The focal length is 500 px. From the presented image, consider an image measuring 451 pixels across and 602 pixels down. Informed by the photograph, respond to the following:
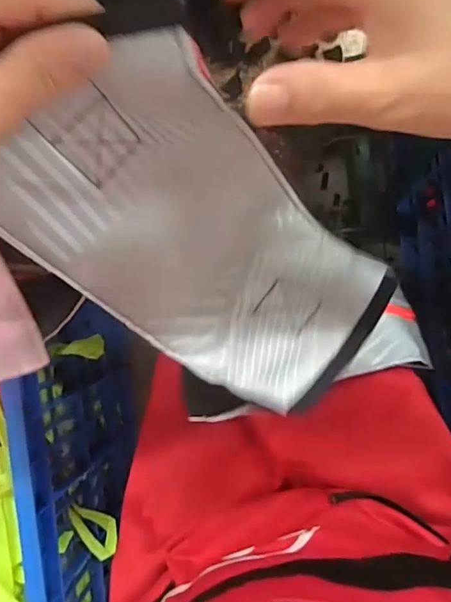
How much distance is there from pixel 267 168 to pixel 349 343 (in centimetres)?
12.1

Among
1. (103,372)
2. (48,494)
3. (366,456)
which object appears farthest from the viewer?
(103,372)

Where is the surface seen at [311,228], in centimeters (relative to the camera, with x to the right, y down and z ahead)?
(6.1, -5.0, 34.6)

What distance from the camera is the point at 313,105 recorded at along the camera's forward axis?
18.9cm

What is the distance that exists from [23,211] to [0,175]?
0.021 metres

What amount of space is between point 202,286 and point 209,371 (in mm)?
54

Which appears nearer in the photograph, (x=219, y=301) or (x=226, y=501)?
(x=219, y=301)

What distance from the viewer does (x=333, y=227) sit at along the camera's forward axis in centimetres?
104.3

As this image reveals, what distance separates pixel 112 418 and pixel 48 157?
80.8cm

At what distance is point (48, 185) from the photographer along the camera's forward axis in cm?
24.3

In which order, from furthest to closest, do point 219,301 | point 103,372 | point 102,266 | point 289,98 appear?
point 103,372 → point 219,301 → point 102,266 → point 289,98

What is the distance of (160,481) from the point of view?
58.3 centimetres

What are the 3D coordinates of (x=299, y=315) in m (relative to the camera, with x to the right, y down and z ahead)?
(0.050, 0.009, 0.328)

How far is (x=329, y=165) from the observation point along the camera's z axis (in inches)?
40.05

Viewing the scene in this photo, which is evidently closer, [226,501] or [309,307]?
[309,307]

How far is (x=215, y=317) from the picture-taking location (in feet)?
1.073

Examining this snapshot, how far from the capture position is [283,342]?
31.7 centimetres

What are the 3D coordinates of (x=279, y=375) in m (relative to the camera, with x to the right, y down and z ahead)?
(0.033, 0.045, 0.300)

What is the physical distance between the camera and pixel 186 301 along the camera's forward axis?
0.315 m

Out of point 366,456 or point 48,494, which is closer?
point 366,456

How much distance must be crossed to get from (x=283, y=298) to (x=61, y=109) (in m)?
0.178

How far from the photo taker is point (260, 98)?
7.26 inches

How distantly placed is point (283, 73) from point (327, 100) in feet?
0.064
